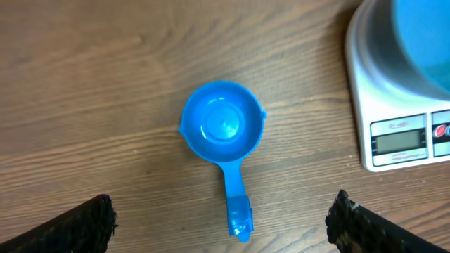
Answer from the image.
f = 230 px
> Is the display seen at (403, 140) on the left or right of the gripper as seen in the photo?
right
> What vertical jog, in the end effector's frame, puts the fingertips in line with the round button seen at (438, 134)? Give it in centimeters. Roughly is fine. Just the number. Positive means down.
6
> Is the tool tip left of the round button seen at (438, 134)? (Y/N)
Y
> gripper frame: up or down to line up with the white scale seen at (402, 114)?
down
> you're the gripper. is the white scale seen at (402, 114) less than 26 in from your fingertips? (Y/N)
Y
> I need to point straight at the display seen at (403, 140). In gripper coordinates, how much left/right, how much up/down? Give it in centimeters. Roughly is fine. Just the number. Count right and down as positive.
21, 6
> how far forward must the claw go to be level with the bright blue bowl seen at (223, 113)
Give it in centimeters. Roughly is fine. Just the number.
19
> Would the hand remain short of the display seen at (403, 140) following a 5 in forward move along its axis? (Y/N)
Y
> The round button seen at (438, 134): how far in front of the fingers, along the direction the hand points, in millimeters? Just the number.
170
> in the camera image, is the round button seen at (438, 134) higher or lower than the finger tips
higher
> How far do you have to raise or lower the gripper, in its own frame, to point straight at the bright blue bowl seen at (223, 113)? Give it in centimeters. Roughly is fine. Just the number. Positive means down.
4
